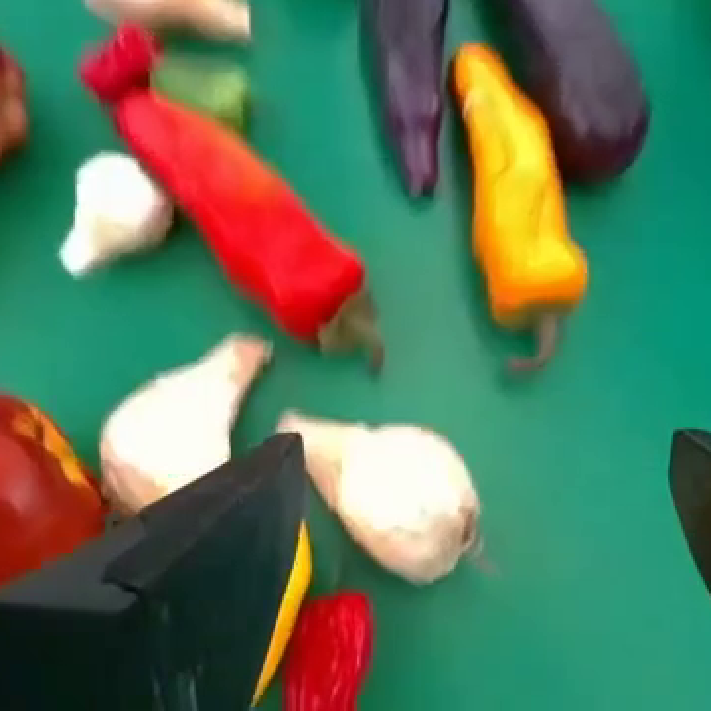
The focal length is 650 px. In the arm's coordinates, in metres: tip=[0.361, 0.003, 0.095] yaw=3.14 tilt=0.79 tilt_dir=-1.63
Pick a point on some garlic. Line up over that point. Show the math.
Garlic: at (390, 492)
Where the gripper would land: (442, 539)
Error right in the picture ≈ -0.015 m
Error up in the picture ≈ 0.012 m
Picture right, in the arm's axes = (cos(yaw), sin(yaw)) = (cos(3.14), sin(3.14)) = (-1.000, 0.002)
Picture up, in the arm's axes = (-sin(yaw), cos(yaw)) = (-0.002, -1.000)
Move = error right × picture right + error up × picture up = -0.015 × (-1.000, 0.002) + 0.012 × (-0.002, -1.000) = (0.015, -0.012) m
Goal = tip + move = (0.361, 0.003) + (0.015, -0.012) = (0.376, -0.009) m
Length of the move = √(0.015² + (-0.012)²) = 0.019 m
Lined up before the move (within 0.02 m)? 0.019 < 0.02, so yes
